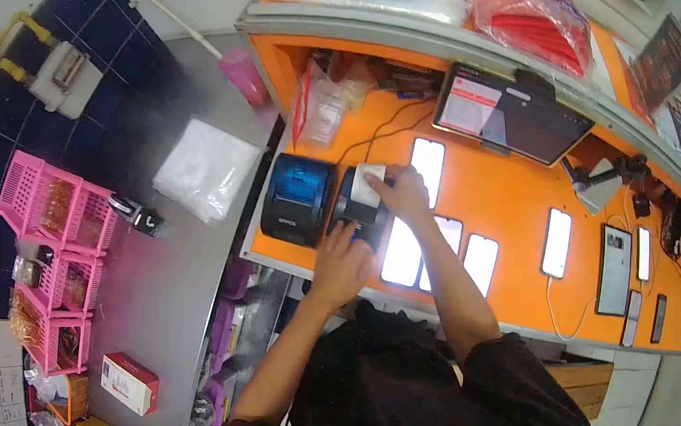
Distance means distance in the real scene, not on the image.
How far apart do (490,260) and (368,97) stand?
48.2cm

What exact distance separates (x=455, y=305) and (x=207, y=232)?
0.548m

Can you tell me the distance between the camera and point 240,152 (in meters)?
0.668

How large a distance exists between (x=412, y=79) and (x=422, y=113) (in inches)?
3.71

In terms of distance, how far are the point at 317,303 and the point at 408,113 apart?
0.516 metres

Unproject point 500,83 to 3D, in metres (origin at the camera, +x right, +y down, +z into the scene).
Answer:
(0.232, -0.183, 0.345)

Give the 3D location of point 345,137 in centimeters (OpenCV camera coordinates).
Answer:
(1.3, -17.9, 68.9)

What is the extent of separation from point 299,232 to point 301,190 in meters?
0.086

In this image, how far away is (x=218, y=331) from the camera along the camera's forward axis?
1.014 m

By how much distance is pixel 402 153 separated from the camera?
687 millimetres

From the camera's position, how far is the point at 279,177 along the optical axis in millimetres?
585

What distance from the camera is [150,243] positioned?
25.44 inches

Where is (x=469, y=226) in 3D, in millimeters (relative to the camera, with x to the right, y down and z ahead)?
(291, 28, 616)

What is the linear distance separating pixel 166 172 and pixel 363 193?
1.678ft

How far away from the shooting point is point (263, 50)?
43.7cm

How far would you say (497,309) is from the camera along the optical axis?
0.568 meters

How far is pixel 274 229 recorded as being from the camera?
593 mm

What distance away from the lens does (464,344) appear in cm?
36.4
